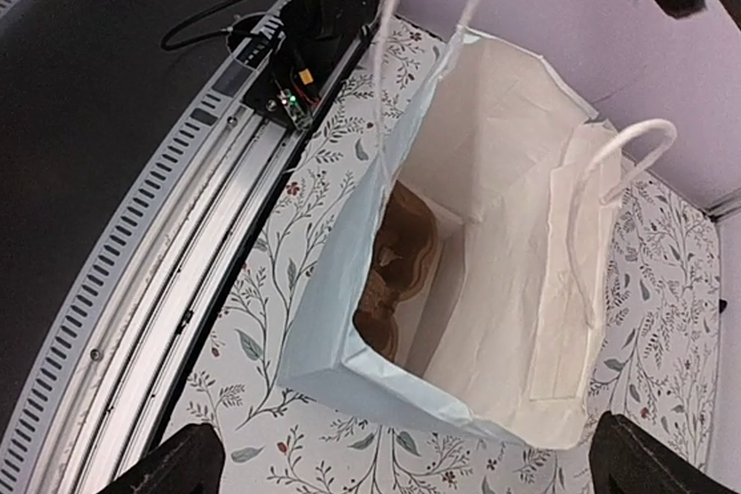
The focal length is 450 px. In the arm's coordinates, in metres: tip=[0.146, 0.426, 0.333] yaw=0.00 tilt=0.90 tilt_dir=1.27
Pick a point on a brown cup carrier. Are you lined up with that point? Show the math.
Brown cup carrier: at (406, 239)
Going straight down, the gripper lands at: (279, 416)
Gap right in the picture: about 0.115 m
Gap up in the picture: about 0.173 m
Picture right, in the arm's axes = (cos(yaw), sin(yaw)) = (cos(0.00), sin(0.00)) = (1.000, 0.000)
Picture up, in the arm's axes = (-sin(yaw), cos(yaw)) = (0.000, 1.000)
Move = gap right * picture right + gap up * picture up = 0.115 * (1.000, 0.000) + 0.173 * (0.000, 1.000) = (0.115, 0.173) m
Target = tip + move = (0.146, 0.426) + (0.115, 0.173) = (0.261, 0.599) m
Distance to move = sqrt(0.115^2 + 0.173^2) = 0.208 m
Lined up (within 0.02 m)? 0.208 >= 0.02, so no
